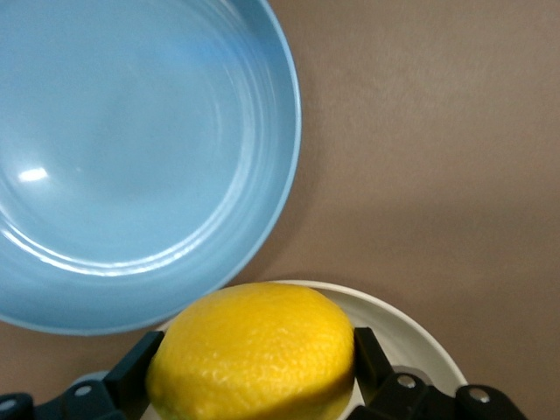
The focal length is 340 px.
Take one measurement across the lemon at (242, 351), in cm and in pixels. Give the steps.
Physical span: about 7.2 cm
Edge pixels: (157, 351), (353, 351)
Apparent span = 353 - 157 = 196 px
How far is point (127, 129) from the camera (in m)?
0.172
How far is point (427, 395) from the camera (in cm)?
9.9
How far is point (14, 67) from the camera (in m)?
0.166
